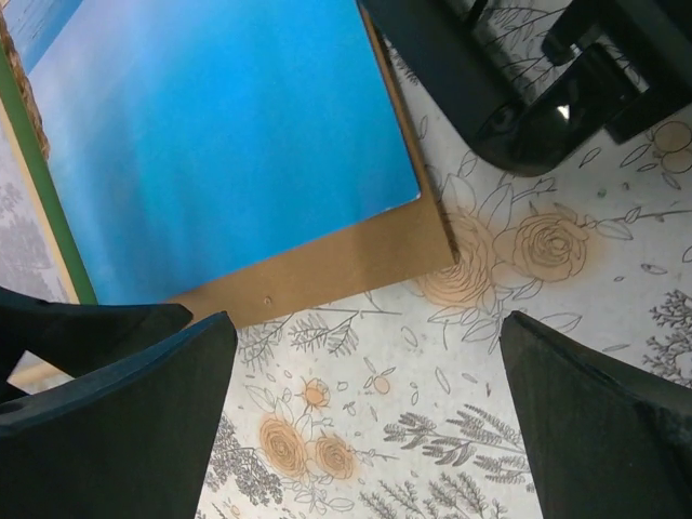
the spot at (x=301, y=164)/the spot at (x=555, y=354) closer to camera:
the spot at (x=555, y=354)
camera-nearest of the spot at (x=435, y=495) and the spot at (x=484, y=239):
the spot at (x=484, y=239)
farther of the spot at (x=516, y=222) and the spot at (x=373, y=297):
the spot at (x=373, y=297)
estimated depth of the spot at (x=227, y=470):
33.4 centimetres
